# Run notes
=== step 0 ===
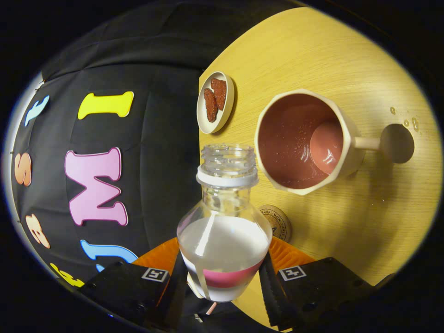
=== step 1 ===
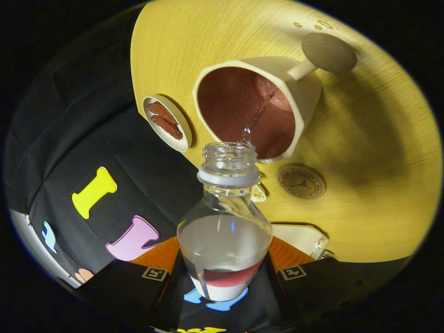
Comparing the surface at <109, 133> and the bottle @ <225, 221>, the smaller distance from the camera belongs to the bottle @ <225, 221>.
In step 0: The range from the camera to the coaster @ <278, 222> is 24.3cm.
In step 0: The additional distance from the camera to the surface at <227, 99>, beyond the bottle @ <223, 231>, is 27.8cm.
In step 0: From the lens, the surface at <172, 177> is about 64.3cm away.
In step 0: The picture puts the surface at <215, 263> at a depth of 7.2cm.
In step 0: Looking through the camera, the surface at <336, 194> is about 15.6cm away.
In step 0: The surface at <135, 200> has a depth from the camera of 54.8cm.
